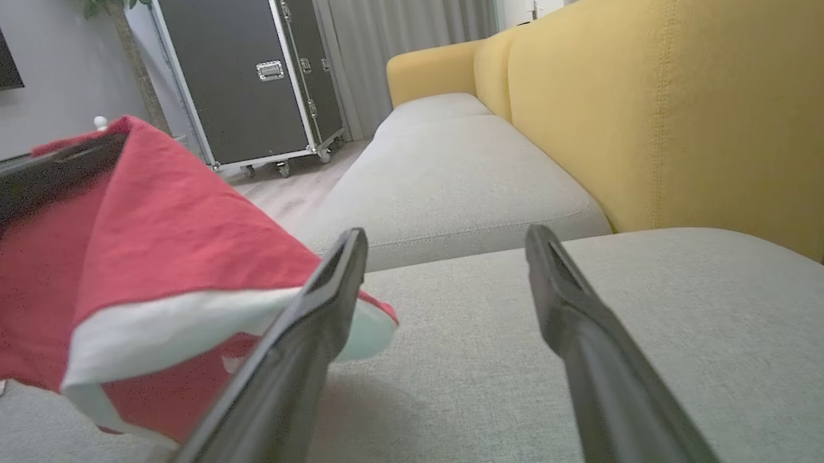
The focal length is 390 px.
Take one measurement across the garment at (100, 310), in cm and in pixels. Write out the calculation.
True span ≈ 10.6 cm
Endpoints: (42, 387), (208, 169)
Span in pixels = √((208 − 42)² + (387 − 169)²) = 274 px
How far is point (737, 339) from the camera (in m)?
0.277
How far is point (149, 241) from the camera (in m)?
0.149
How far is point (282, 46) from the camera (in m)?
2.345
